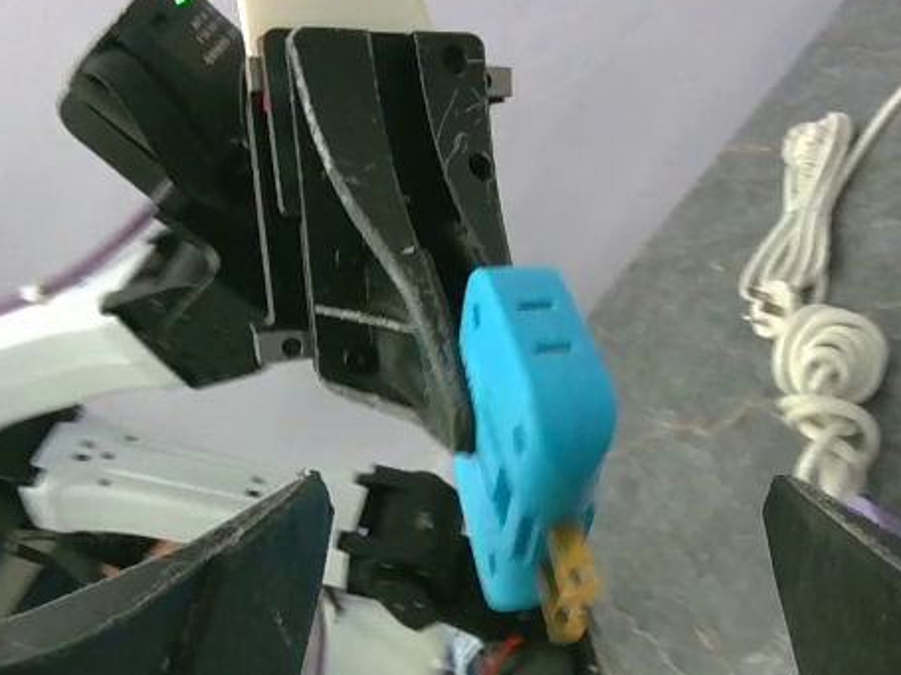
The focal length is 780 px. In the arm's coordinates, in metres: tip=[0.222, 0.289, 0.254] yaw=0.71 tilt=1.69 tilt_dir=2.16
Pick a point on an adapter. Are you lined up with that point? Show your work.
Adapter: at (533, 428)
Where the gripper would land if it went straight down: (549, 497)
Offset right in the image ≈ 0.014 m, after correcting for the viewing angle (in raw pixels, the point is left of the landing spot)
Offset up in the image ≈ -0.004 m
Image right, in the arm's axes = (cos(yaw), sin(yaw)) = (cos(0.71), sin(0.71)) = (0.758, 0.652)
Image up, in the arm's axes = (-sin(yaw), cos(yaw)) = (-0.652, 0.758)
Move = offset right * image right + offset up * image up = 0.014 * (0.758, 0.652) + (-0.004) * (-0.652, 0.758) = (0.013, 0.006) m
Target = tip + move = (0.222, 0.289) + (0.013, 0.006) = (0.235, 0.295) m
Distance to move = sqrt(0.013^2 + 0.006^2) = 0.014 m
Lined up (within 0.02 m)? 0.014 < 0.02, so yes
